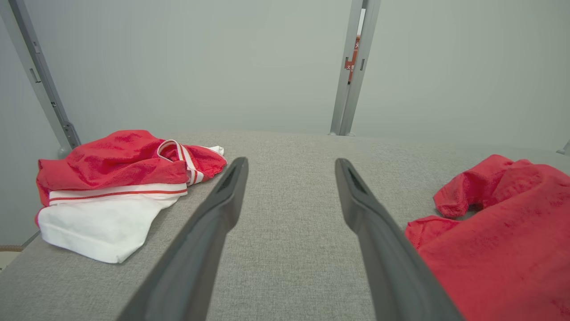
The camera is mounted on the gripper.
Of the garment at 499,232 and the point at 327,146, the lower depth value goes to the garment at 499,232.
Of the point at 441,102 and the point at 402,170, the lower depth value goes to the point at 402,170.
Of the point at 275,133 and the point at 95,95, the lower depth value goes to the point at 275,133.
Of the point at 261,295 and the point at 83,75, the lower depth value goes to the point at 261,295.
